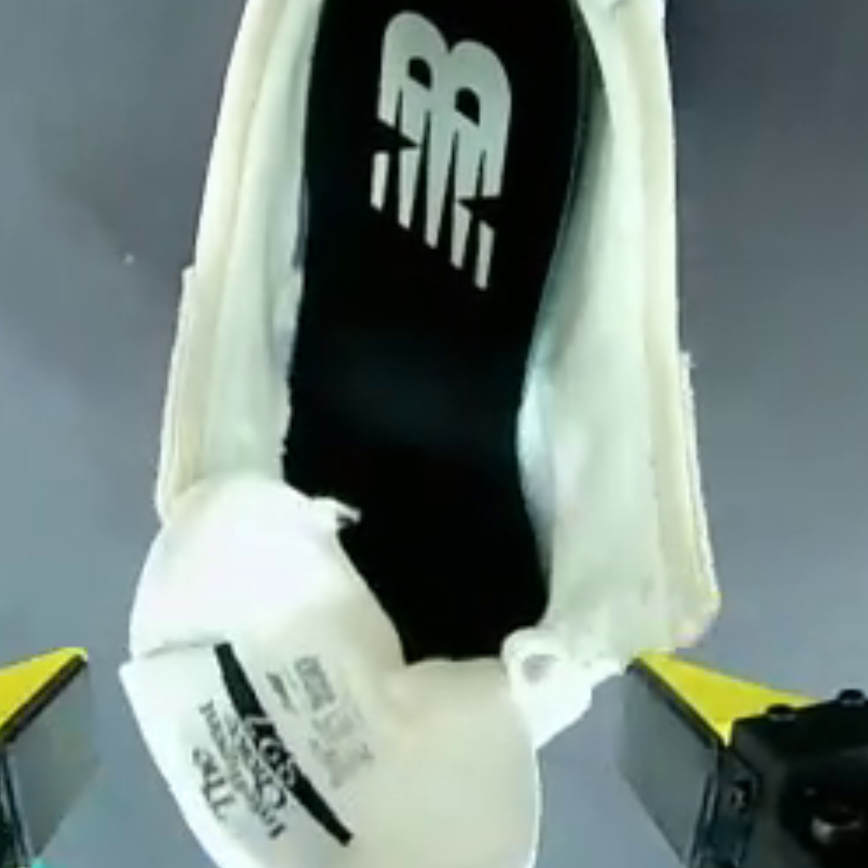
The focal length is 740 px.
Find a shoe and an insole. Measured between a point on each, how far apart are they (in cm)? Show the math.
Shoe: at (502, 435), depth: about 17.3 cm
Insole: at (449, 50), depth: about 14.5 cm
Offset across the image: about 8.4 cm
Depth offset = 17.3 - 14.5 = 2.8 cm
Total distance = sqrt(offset across the image^2 + depth offset^2) = sqrt(8.4^2 + 2.8^2) = 8.9 cm
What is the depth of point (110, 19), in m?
0.193
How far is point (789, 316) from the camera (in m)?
0.186
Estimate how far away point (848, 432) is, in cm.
19.4
